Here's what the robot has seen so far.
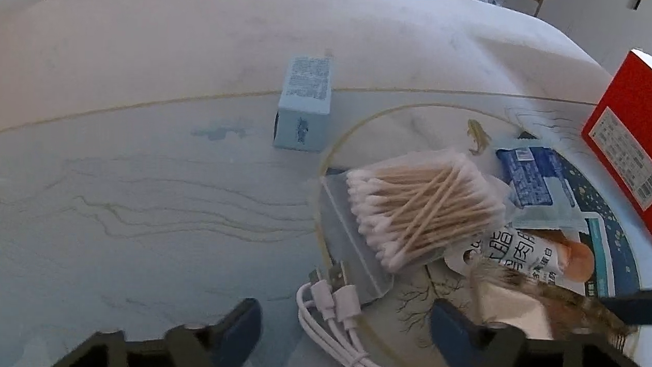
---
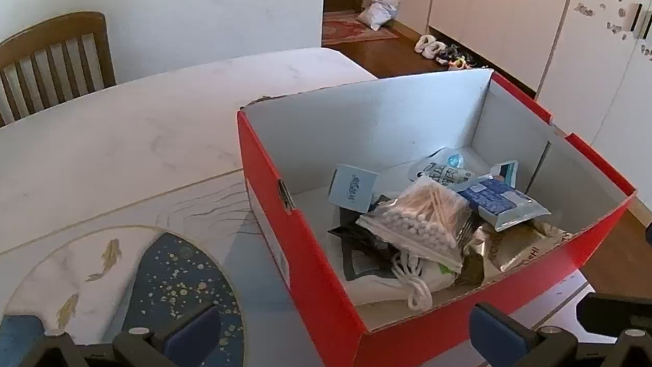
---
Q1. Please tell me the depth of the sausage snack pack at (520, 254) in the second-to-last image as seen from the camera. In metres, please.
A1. roughly 0.203 m

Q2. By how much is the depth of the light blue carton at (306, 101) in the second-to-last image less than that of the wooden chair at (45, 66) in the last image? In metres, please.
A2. 0.587 m

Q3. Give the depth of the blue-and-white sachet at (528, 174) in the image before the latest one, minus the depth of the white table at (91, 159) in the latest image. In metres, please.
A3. -0.210 m

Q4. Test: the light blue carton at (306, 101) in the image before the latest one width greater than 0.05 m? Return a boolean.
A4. false

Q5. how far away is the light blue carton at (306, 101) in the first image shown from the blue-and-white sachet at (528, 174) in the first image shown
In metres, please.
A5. roughly 0.154 m

